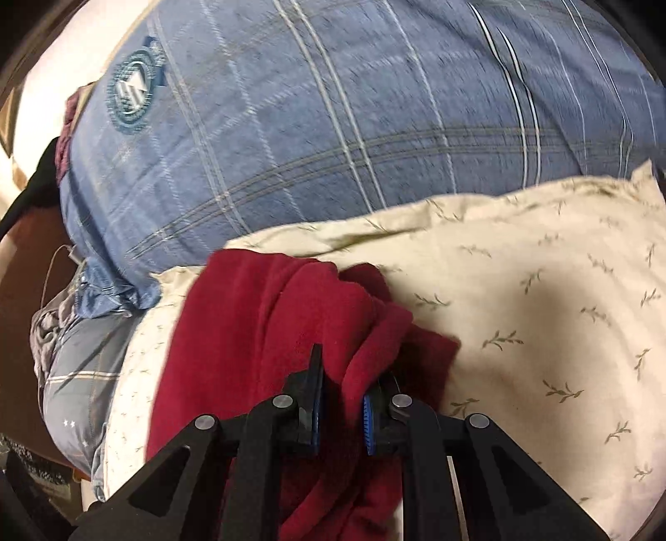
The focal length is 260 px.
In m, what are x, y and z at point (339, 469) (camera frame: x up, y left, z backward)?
(-0.076, -0.001, -0.083)

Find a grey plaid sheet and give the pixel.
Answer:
(75, 374)

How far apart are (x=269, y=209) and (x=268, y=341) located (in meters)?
0.17

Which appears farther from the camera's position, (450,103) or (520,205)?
(520,205)

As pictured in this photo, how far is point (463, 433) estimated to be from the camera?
65mm

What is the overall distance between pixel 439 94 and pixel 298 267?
17.4 cm

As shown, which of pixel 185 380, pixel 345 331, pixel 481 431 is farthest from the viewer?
pixel 185 380

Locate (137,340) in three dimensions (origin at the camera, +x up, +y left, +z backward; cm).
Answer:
(-10.9, 36.4, -35.3)

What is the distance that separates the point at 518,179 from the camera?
0.17 m

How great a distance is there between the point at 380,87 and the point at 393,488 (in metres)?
0.27

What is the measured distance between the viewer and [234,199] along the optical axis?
26.4 cm

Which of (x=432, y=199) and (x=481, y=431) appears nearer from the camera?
(x=481, y=431)

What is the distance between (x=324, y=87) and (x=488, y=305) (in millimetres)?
214

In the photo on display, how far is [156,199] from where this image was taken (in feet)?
0.95

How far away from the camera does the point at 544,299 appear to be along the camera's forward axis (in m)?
0.12

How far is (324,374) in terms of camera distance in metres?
0.10

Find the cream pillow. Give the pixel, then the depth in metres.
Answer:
(541,291), 0.127 metres

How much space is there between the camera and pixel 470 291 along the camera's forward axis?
155mm

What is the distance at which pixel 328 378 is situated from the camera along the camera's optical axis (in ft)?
0.32
